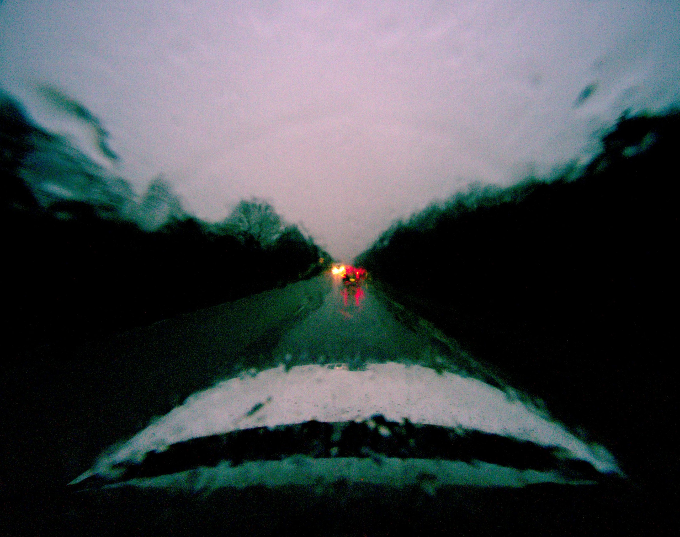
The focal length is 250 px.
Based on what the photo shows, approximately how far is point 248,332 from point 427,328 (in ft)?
14.8

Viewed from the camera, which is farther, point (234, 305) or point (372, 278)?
point (372, 278)

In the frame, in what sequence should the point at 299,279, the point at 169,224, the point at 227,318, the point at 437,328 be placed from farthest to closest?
the point at 299,279 > the point at 169,224 > the point at 227,318 > the point at 437,328

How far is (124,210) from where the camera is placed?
39.7 ft

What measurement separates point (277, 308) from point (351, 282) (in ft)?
44.9

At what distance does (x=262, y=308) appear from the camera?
1012 cm

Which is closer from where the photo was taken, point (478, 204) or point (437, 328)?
point (437, 328)

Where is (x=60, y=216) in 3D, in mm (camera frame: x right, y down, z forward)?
(-11781, -2046, 10554)

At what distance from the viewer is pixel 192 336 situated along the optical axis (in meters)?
5.92

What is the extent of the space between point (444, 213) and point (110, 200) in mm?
25252

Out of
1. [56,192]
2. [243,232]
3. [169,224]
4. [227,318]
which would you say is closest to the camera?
[227,318]

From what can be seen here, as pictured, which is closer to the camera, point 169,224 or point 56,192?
point 56,192

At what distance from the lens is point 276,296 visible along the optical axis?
46.8 feet

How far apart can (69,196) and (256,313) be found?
9.21 meters

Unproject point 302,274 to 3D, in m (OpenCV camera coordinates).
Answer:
(-5.78, 1.04, 34.88)

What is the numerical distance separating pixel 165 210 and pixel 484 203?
19.0m

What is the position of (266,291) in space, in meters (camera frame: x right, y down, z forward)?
(-5.51, 1.75, 18.03)

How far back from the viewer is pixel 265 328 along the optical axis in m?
6.69

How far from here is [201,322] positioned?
771 cm

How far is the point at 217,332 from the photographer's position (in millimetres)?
6311

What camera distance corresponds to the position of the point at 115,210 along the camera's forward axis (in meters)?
11.9

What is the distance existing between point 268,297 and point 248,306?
117 inches

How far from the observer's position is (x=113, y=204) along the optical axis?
37.3 ft
